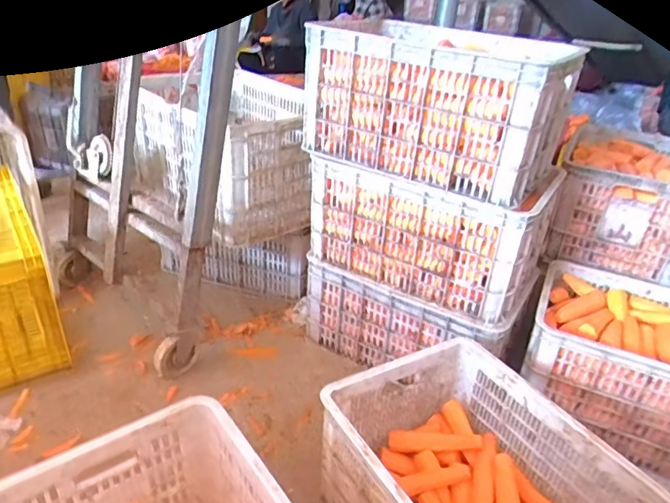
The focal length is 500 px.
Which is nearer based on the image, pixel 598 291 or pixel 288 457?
pixel 288 457

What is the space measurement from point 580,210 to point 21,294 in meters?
1.320

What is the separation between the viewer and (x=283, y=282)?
154.6 centimetres

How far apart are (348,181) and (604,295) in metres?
0.694

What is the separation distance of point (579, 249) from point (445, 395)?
57.3cm

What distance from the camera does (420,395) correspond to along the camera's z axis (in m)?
1.019

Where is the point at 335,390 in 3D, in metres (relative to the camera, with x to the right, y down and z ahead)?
(0.001, 0.245, 0.884)

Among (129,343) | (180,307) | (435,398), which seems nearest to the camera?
(435,398)

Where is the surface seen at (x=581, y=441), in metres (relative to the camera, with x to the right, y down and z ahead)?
(0.407, 0.313, 0.828)

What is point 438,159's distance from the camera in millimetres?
988

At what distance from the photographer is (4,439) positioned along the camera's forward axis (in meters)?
1.061

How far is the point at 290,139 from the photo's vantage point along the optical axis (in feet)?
4.051

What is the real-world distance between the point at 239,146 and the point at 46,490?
0.752 meters

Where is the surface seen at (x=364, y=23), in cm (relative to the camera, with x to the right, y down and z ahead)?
(7.2, -55.2, 121.3)

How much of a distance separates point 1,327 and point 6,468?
295 mm

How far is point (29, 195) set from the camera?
1334 mm

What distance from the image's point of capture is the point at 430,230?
1.065 m

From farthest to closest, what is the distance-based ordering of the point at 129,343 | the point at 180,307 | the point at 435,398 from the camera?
the point at 129,343 > the point at 180,307 > the point at 435,398

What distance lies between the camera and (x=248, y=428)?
1.146 metres

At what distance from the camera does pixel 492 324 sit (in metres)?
1.073

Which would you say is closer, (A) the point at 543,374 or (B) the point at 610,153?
(A) the point at 543,374

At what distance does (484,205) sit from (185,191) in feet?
2.107

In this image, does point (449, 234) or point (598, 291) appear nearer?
point (449, 234)
